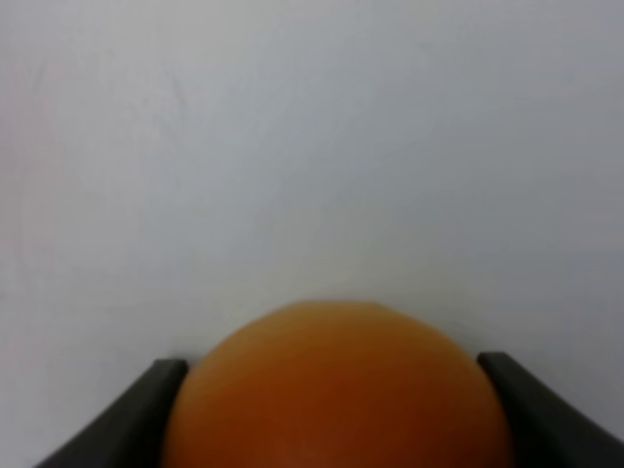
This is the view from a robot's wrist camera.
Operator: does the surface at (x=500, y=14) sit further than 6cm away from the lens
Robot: yes
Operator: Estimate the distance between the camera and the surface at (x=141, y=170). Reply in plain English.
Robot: Around 12.0cm.
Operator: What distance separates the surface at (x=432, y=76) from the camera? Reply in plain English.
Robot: Approximately 11.9cm.
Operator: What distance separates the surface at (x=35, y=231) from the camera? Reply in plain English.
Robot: About 12.1cm from the camera.
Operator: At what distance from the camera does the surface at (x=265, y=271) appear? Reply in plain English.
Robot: About 12.5cm from the camera.
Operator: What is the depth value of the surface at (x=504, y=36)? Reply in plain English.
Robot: Depth: 11.8cm.
